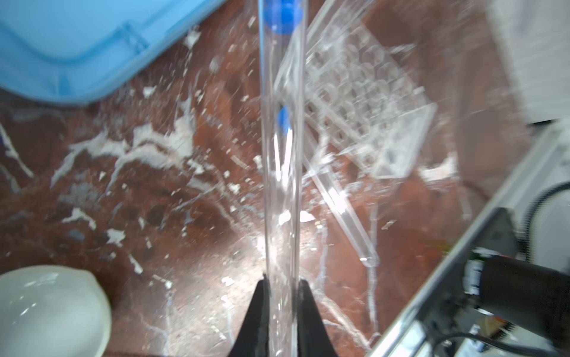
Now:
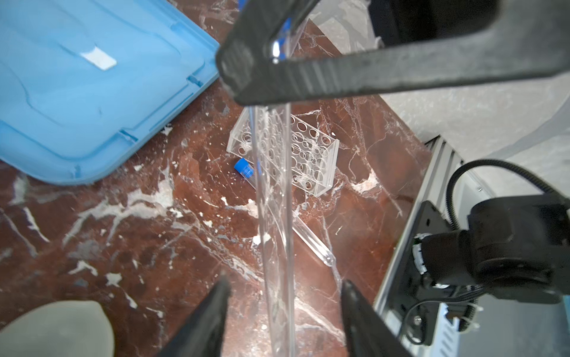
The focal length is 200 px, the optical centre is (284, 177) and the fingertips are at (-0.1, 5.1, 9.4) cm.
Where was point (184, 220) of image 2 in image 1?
[205, 179]
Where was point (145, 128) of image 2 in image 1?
[160, 28]
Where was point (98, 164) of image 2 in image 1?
[93, 76]
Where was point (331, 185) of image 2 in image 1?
[405, 171]
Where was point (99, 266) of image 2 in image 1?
[98, 219]
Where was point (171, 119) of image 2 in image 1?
[200, 19]
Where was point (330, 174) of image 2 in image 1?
[409, 156]
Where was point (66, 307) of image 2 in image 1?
[51, 273]
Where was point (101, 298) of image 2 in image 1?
[101, 256]
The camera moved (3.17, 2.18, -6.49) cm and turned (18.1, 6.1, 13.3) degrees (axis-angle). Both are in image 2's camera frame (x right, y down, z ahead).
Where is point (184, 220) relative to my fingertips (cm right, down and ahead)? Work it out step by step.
Match in image 1: (205, 179)
Lens distortion: small
With the camera's turn undone = (205, 179) rotated by (-18.1, -6.1, -13.3) degrees = (183, 270)
Parallax in y = 270 - 220 = 50 px
Pixels from centre = 270 - 177 = 93 px
Depth = (focal length · move down - pixels from centre · move ahead) / parallax = (200 · 2.18 - 93 · (-6.49)) / 50 = (436 - (-603.57)) / 50 = 1039.57 / 50 = 20.8 cm
Right of the camera ≈ -10.3 cm
Down from the camera ≈ 4.2 cm
Offset = (right, down, depth) - fingertips = (-10.3, 4.2, 20.8) - (-0.1, 5.1, 9.4) = (-10.2, -0.9, 11.4) cm
Would the fingertips close on that exact spot? no
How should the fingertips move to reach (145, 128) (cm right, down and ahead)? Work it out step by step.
Match in image 1: (160, 28)
Lens distortion: small
With the camera's turn undone = (160, 28) rotated by (-18.1, -6.1, -13.3) degrees = (127, 133)
Parallax in x = 127 - 145 = -18 px
Pixels from centre = 127 - 284 = -157 px
Depth = (focal length · move right - pixels from centre · move ahead) / parallax = (200 · 3.17 - (-157) · (-6.49)) / (-18) = (634 - 1018.93) / (-18) = -384.93 / (-18) = 21.4 cm
Right of the camera ≈ -14.9 cm
Down from the camera ≈ -4.9 cm
Offset = (right, down, depth) - fingertips = (-14.9, -4.9, 21.4) - (-0.1, 5.1, 9.4) = (-14.8, -10.0, 12.0) cm
Would the fingertips close on that exact spot? no
